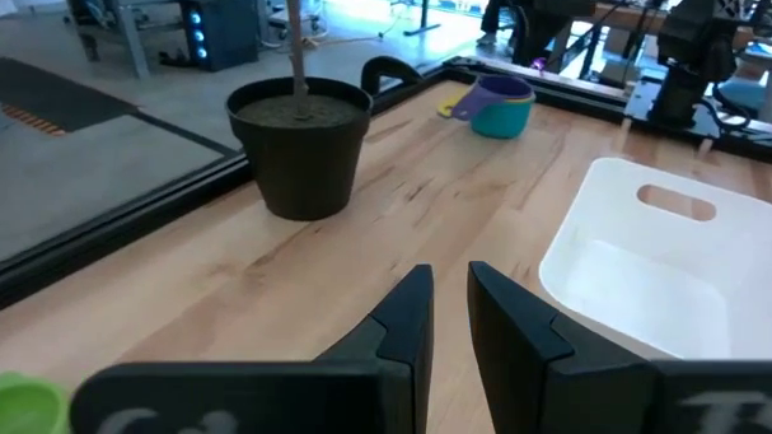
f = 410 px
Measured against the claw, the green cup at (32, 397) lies left.
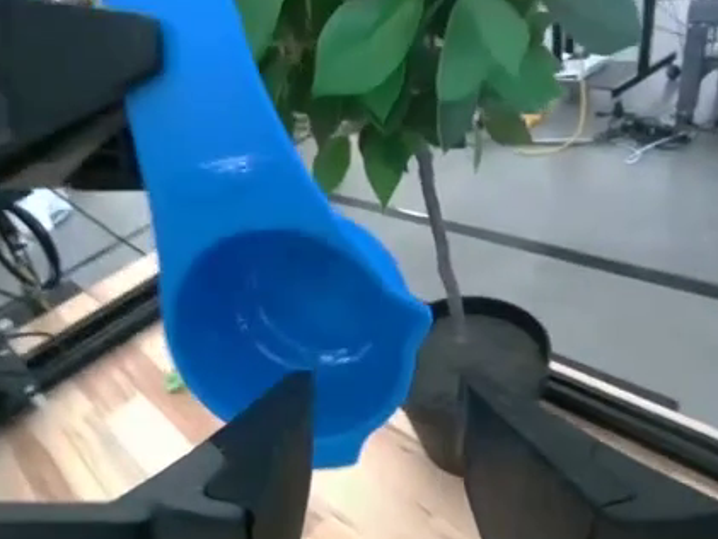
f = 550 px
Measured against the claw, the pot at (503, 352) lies right.
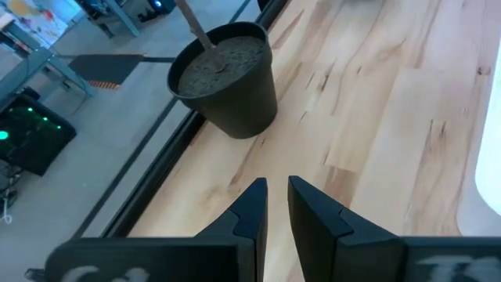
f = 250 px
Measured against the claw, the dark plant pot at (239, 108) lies left.
